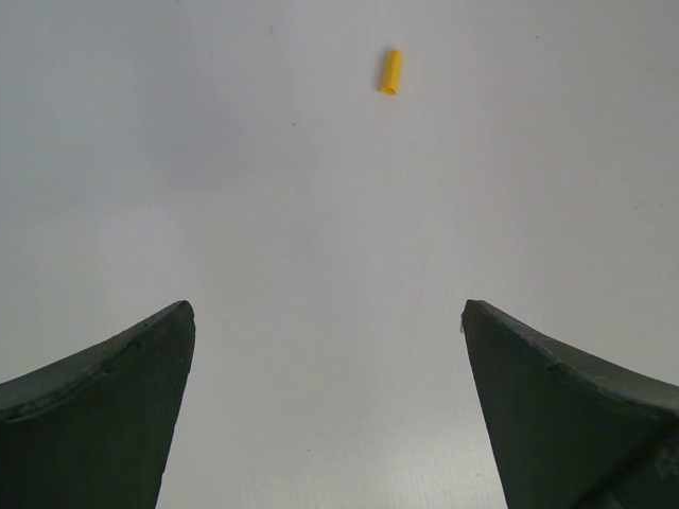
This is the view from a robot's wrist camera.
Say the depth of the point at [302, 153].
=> 33 centimetres.
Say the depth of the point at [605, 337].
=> 34 centimetres.
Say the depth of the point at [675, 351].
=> 35 centimetres.
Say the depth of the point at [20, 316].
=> 31 centimetres.
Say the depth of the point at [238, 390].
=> 32 centimetres.
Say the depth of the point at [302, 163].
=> 33 centimetres.
